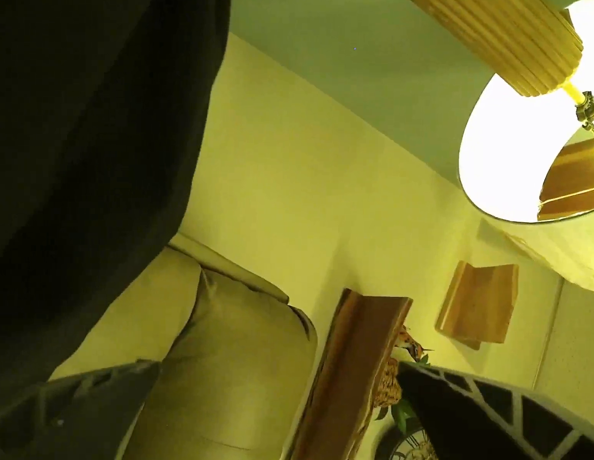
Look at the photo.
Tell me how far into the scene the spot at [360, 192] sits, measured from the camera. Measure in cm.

Approx. 136.9 centimetres.

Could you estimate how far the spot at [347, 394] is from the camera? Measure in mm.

Approx. 1082 millimetres.

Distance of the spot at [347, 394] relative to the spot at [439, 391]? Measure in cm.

Approx. 109.4 centimetres.

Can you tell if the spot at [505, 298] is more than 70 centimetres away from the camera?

Yes.

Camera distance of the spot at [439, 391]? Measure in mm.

Approx. 91 millimetres.

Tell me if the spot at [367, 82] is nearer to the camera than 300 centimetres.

Yes.

